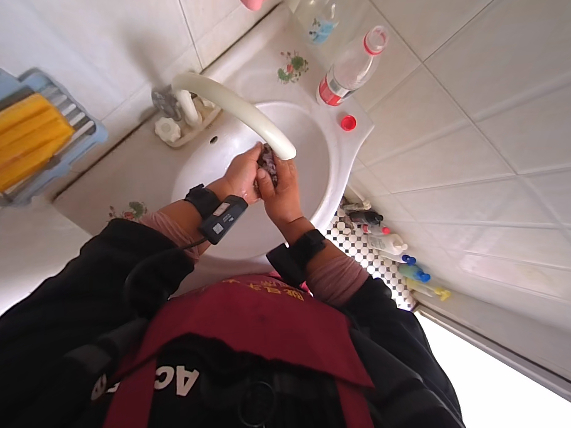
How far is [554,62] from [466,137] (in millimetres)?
185

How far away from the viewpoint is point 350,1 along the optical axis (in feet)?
1.533

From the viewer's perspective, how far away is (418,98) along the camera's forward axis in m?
0.533

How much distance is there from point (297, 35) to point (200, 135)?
0.982ft

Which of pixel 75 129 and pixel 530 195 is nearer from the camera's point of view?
pixel 75 129

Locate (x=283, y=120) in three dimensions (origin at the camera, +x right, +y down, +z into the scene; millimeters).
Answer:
(-4, -212, 553)

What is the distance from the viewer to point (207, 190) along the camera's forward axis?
0.358m

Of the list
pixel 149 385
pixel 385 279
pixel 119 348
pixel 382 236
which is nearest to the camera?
pixel 149 385

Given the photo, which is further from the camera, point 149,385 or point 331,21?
point 331,21

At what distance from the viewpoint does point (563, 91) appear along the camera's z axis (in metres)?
0.360

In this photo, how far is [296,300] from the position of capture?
299mm

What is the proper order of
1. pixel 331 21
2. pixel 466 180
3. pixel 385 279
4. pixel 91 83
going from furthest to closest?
pixel 385 279
pixel 466 180
pixel 331 21
pixel 91 83

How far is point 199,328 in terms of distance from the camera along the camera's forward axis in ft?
0.615

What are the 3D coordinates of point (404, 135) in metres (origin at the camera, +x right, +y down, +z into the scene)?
(0.318, -0.210, 0.651)

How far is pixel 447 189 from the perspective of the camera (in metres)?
0.701

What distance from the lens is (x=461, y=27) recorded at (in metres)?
0.383

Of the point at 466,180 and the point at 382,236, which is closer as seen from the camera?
the point at 466,180

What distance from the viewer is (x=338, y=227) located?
138.6cm

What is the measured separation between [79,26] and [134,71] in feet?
0.332

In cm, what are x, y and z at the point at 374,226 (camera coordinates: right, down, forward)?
(45.9, 6.3, 125.6)

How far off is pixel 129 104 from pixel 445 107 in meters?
0.599

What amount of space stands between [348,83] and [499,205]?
50.7cm

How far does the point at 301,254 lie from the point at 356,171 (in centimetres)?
72.1
